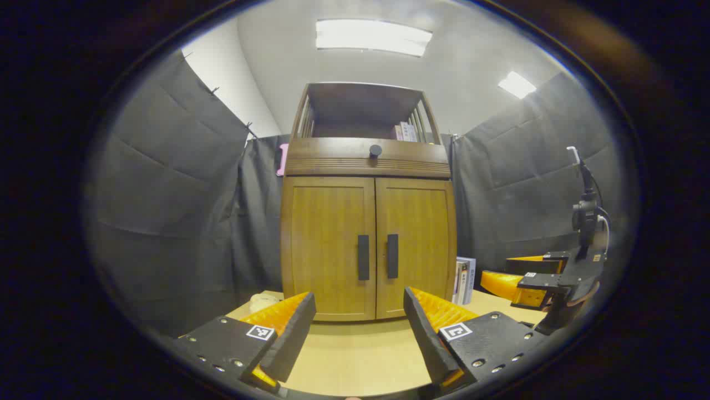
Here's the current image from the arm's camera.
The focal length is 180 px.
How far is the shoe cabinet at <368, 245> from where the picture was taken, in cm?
49.1
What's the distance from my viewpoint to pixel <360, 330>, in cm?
45.1
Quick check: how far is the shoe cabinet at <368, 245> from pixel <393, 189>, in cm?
20.7
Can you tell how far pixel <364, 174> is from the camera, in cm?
54.9
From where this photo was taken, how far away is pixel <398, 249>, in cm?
51.1
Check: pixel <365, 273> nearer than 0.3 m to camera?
no
